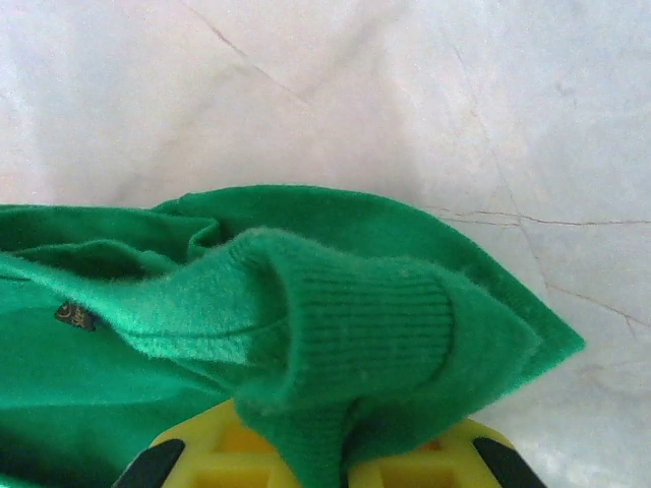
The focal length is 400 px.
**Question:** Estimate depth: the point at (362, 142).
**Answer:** around 4.7 inches

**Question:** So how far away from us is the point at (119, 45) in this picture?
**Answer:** around 6.8 inches

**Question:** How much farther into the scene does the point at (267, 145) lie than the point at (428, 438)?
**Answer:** around 3.0 inches

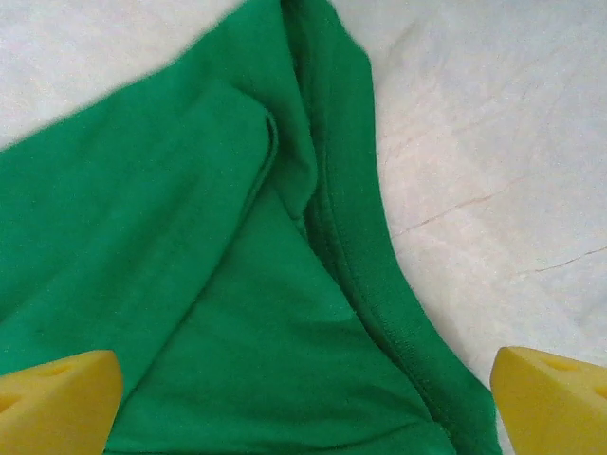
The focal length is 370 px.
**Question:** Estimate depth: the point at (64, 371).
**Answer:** around 3.1 inches

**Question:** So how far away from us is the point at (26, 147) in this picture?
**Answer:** around 6.0 inches

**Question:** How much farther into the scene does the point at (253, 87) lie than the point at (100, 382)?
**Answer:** around 1.9 inches

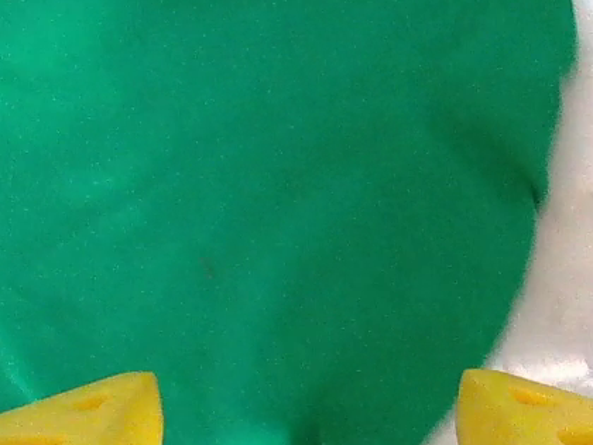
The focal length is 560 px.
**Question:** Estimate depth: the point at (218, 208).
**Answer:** around 5.8 inches

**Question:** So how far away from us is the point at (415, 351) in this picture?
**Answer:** around 5.4 inches

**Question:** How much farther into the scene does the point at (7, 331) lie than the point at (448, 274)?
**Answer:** around 1.7 inches

